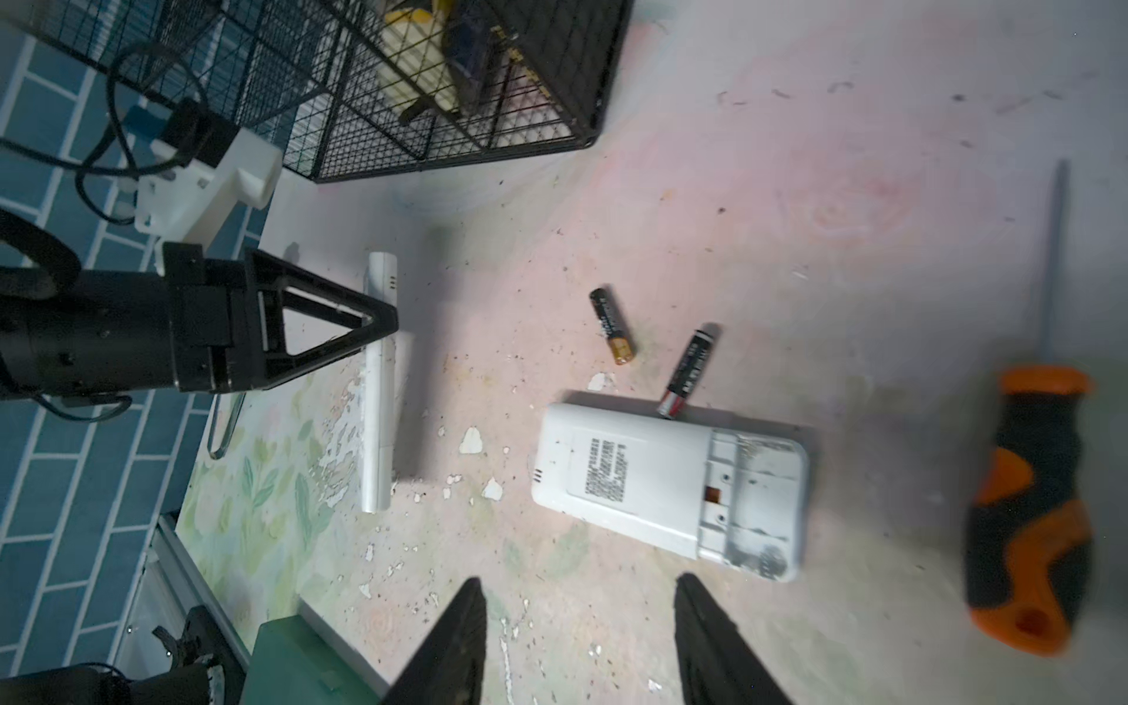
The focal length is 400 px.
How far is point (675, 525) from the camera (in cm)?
17.3
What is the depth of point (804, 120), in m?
0.192
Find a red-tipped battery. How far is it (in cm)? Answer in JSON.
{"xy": [687, 369], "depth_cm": 19.2}
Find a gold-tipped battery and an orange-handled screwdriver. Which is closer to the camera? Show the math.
Gold-tipped battery: at (611, 327), depth: about 21.7 cm
Orange-handled screwdriver: at (1031, 506), depth: about 11.8 cm
Comparison: 11.8 < 21.7
Closer: orange-handled screwdriver
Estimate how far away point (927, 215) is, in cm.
16.0
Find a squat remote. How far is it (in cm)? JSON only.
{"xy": [623, 469], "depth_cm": 19.0}
